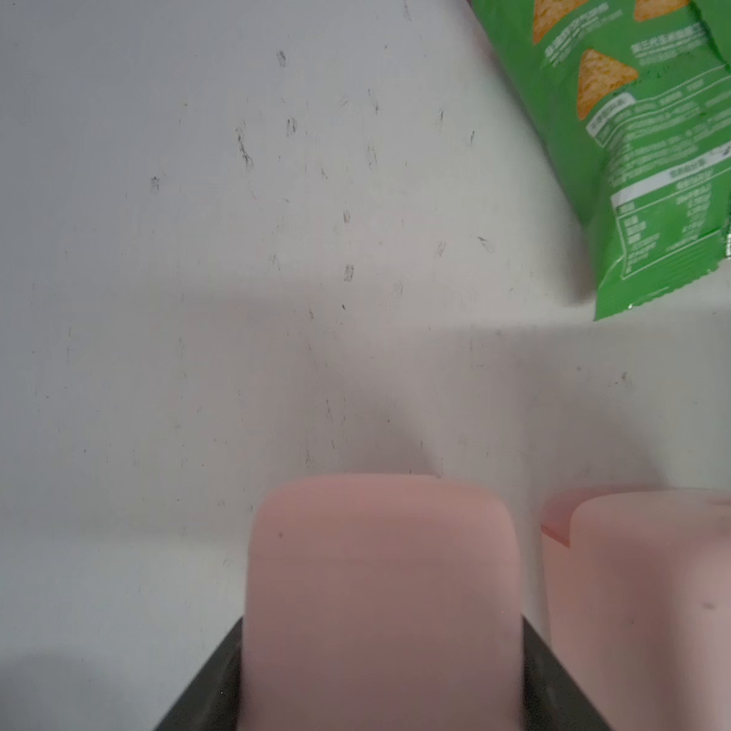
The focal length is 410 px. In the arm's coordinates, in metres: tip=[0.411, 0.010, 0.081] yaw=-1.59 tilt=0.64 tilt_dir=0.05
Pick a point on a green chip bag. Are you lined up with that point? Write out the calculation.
Green chip bag: pixel (720, 117)
Spot straight below the gripper: (359, 622)
Gap right in the image ≈ 0.111 m
Gap up in the image ≈ 0.133 m
Image right, in the arm's axes = (cos(yaw), sin(yaw)) = (cos(-1.59), sin(-1.59)) = (-0.019, -1.000)
Image up, in the arm's axes = (-sin(yaw), cos(yaw)) = (1.000, -0.019)
Move = gap right × image right + gap up × image up = 0.111 × (-0.019, -1.000) + 0.133 × (1.000, -0.019) = (0.131, -0.114) m
Goal = tip + move = (0.411, 0.010) + (0.131, -0.114) = (0.542, -0.104) m
Length of the move = √(0.131² + (-0.114)²) = 0.174 m
Lined up (within 0.02 m)? 0.174 ≥ 0.02, so no
